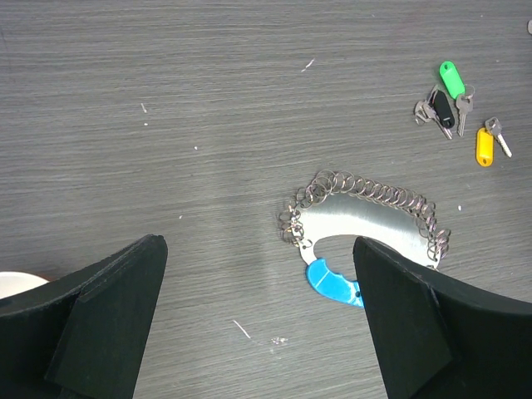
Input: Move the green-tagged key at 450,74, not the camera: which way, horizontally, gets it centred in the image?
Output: Left.
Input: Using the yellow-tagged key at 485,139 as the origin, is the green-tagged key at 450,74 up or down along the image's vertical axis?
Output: Up.
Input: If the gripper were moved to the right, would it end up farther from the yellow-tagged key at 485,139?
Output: Nope.
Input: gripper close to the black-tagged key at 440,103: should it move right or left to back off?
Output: Left.
